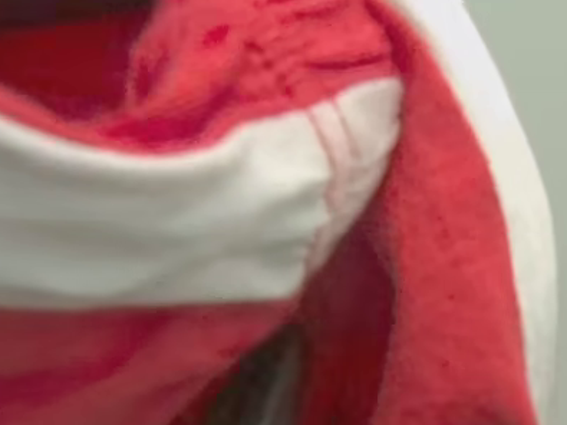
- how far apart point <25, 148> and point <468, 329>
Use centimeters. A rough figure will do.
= 5
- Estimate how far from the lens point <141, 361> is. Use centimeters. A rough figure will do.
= 9
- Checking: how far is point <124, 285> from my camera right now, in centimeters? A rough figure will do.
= 8
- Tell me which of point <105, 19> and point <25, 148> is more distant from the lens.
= point <105, 19>
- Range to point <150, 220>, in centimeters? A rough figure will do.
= 7
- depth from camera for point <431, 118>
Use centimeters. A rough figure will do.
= 9
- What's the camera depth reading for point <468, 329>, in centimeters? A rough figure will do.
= 9
